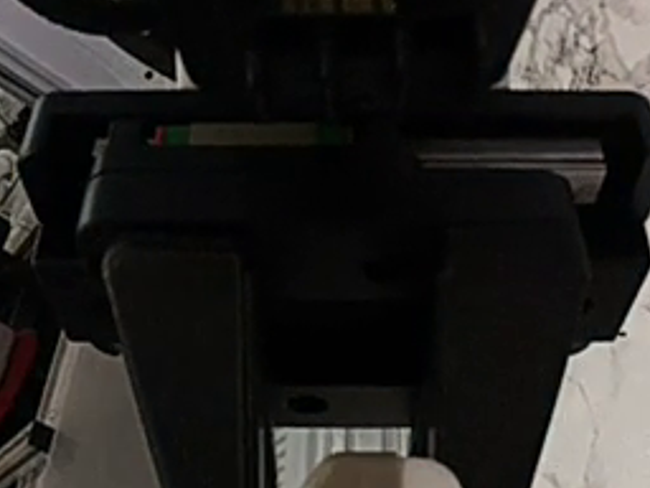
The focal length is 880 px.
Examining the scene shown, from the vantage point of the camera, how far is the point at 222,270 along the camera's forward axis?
0.120 m

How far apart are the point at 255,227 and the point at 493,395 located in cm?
4.3

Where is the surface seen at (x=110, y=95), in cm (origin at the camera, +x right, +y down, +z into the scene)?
(-3.4, -2.3, 13.5)

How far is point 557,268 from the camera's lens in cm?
11.9

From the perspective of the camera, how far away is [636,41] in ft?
1.481

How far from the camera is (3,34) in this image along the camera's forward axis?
2.588 ft

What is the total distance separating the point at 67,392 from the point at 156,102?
0.839 metres

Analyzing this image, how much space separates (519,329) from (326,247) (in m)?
0.030

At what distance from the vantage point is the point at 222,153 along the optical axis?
0.417ft

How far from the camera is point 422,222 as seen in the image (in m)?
0.119

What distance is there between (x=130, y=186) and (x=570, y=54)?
1.394 feet

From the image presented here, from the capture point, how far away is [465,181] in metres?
0.122

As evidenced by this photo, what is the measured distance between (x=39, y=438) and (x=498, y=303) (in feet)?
2.736

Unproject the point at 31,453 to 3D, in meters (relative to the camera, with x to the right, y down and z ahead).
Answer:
(-0.304, 0.224, 0.867)

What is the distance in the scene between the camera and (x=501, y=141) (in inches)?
5.12

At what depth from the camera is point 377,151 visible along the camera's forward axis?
12.6cm

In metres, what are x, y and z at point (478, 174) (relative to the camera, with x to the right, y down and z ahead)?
(0.022, -0.010, 0.123)
